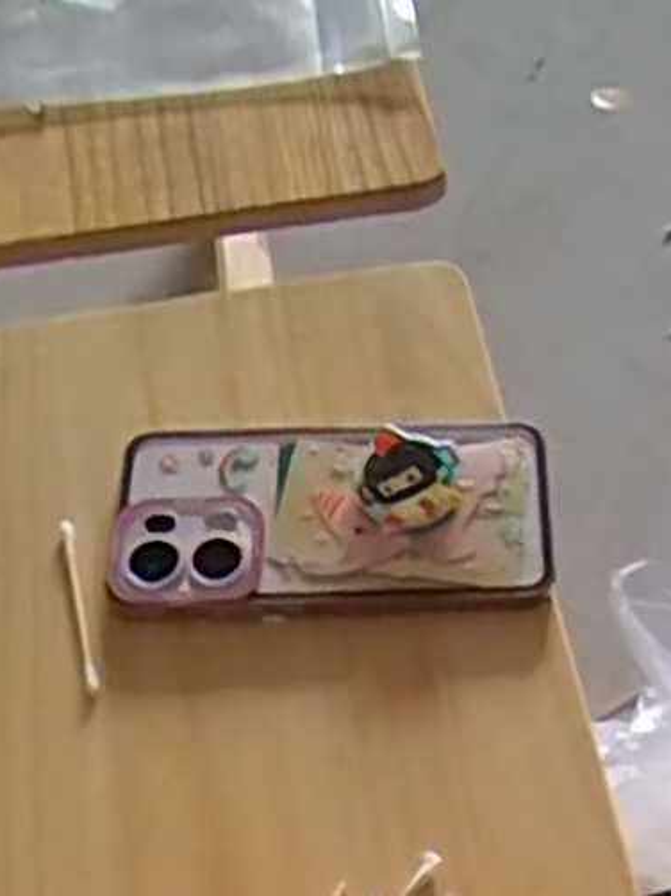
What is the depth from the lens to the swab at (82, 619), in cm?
46.1
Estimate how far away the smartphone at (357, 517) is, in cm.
47.4
